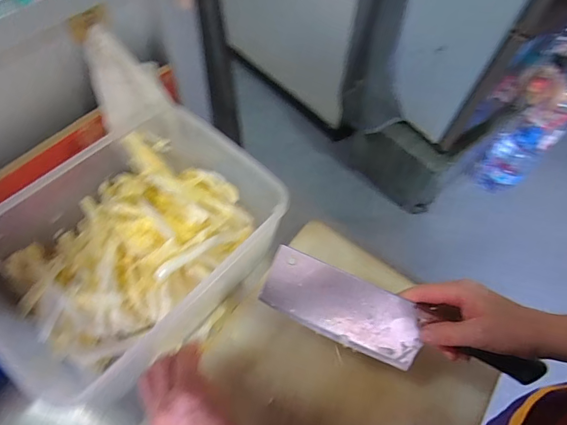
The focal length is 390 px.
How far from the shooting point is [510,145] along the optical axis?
1.68 metres

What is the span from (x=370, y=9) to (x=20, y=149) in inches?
42.51

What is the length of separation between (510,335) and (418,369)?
15.9 cm

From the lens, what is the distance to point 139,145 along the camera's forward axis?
0.52 meters

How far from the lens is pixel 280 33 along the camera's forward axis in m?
1.62

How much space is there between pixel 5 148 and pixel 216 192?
288mm

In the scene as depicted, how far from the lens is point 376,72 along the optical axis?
1356mm

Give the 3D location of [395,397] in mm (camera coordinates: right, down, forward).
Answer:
(132, 217, 460)

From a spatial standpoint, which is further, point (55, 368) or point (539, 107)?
point (539, 107)

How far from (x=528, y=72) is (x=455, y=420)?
67.36 inches

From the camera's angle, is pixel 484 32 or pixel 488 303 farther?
pixel 484 32

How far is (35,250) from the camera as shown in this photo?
481 millimetres

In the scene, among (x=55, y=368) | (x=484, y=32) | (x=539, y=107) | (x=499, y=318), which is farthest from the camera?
(x=539, y=107)

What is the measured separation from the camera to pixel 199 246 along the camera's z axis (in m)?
0.49

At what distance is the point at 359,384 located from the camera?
1.521 feet

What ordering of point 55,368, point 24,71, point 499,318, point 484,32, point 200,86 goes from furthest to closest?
point 484,32
point 200,86
point 24,71
point 55,368
point 499,318

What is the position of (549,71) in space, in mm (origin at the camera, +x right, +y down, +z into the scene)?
(996, -528, 1464)

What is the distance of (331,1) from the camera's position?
4.332 ft

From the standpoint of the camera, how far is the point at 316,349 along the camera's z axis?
479mm

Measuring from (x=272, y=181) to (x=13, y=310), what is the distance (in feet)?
1.15

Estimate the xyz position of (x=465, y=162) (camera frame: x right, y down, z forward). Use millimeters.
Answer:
(789, -219, 1690)

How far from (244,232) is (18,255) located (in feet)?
0.92

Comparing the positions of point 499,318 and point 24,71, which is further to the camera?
point 24,71
